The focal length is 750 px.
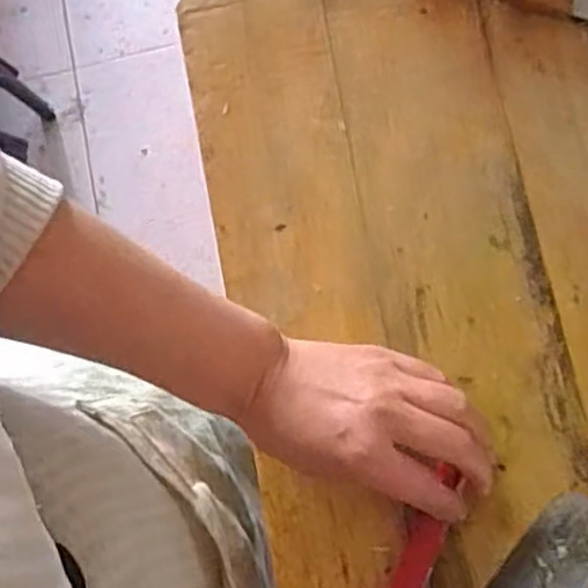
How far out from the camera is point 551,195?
0.47 meters

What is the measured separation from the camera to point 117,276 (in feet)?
1.21

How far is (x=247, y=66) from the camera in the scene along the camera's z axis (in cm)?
48.9

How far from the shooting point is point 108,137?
147.0 cm

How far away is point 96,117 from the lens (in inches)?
57.69

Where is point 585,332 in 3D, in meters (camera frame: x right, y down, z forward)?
(0.175, 0.023, 0.446)

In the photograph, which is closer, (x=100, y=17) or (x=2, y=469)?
(x=2, y=469)

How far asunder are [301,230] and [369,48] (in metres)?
0.13

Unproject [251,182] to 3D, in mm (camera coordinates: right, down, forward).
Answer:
(-26, -71, 472)

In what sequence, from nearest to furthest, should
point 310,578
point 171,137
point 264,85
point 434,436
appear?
point 434,436 < point 310,578 < point 264,85 < point 171,137

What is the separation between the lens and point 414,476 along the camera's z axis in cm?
38.9

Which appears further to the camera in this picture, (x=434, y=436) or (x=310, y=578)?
(x=310, y=578)

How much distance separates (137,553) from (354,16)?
1.163 feet

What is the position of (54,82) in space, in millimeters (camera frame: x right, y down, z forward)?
(-462, -411, 1459)

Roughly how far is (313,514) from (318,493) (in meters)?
0.01

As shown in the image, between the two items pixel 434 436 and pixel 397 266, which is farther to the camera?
pixel 397 266

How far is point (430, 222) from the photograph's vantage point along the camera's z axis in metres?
0.47

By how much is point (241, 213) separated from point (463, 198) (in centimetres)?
14.0

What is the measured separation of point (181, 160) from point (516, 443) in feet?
3.77

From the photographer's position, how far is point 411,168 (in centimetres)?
47.5

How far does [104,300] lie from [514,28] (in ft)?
1.04

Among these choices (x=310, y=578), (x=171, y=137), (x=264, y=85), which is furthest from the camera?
(x=171, y=137)

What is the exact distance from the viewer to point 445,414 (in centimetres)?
38.5
